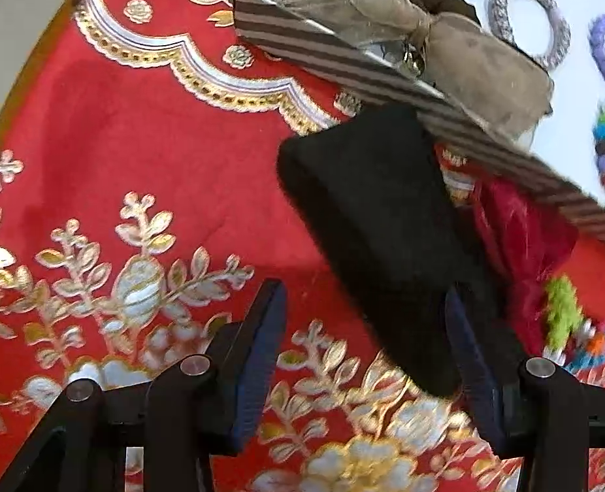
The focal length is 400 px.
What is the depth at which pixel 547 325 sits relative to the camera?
143mm

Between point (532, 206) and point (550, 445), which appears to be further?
point (532, 206)

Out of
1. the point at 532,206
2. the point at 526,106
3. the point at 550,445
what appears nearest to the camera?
the point at 550,445

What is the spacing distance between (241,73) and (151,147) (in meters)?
0.047

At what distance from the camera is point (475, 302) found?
0.337 ft

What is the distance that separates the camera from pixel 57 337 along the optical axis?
0.455ft

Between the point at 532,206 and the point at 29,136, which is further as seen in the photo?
the point at 532,206

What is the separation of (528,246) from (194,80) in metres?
0.150

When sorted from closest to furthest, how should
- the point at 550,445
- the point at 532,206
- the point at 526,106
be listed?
the point at 550,445 < the point at 526,106 < the point at 532,206

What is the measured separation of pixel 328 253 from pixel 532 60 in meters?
0.111

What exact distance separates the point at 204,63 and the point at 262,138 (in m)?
0.041

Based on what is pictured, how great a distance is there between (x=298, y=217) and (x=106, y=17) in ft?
0.380

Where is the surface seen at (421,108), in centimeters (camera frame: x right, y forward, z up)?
(4.2, 13.4, 5.0)

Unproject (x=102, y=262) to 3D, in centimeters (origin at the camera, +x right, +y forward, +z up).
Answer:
(-7.8, 14.3, -0.8)

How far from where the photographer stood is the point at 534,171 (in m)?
0.136

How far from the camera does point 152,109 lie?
14.5 centimetres

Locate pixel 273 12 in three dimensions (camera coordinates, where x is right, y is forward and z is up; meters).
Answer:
(-0.012, 0.120, 0.078)

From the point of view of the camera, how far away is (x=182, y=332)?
0.147 m

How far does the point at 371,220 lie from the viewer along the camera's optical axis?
130 mm

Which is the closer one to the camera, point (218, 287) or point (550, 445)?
point (550, 445)

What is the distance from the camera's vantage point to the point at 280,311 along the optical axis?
0.116m

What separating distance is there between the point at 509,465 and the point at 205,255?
17.6 centimetres

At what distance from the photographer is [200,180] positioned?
149mm
